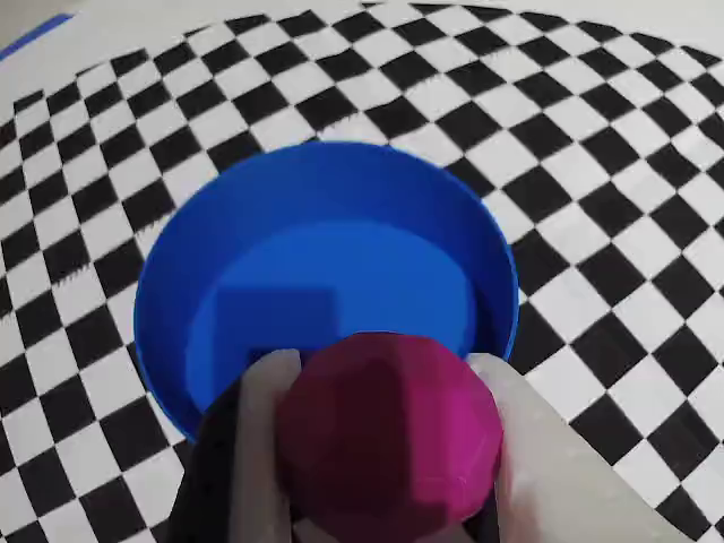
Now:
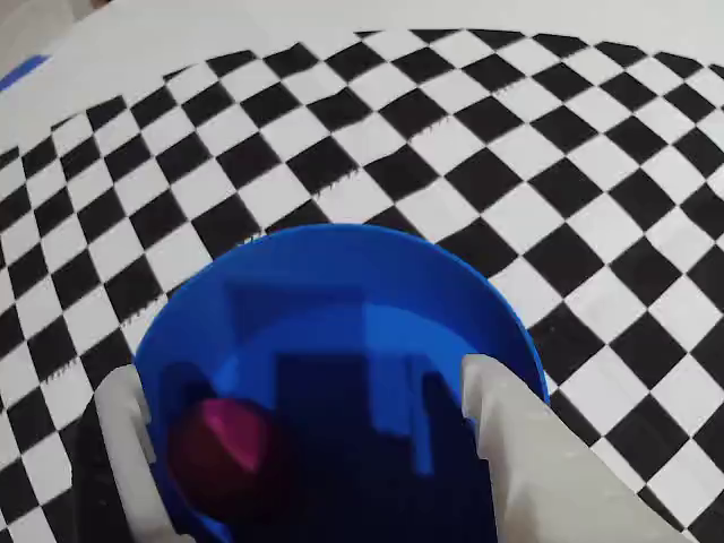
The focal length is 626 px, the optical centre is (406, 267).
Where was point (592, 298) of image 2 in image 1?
[561, 227]
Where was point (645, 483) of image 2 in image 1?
[605, 390]
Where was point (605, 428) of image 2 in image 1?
[570, 337]
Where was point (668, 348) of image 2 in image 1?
[629, 274]
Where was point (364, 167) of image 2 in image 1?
[364, 112]
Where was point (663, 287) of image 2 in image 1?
[626, 223]
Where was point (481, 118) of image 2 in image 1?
[469, 77]
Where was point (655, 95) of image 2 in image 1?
[628, 67]
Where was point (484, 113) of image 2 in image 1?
[472, 73]
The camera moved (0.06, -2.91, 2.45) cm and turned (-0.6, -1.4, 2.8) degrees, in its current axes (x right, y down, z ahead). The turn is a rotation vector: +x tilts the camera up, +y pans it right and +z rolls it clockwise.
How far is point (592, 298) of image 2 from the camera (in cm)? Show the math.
In image 1: (561, 227)
Lens distortion: too large to triangulate
Depth by eye ≈ 19.0 cm
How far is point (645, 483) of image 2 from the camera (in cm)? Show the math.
In image 1: (605, 390)
Lens distortion: too large to triangulate
Depth by eye ≈ 15.7 cm
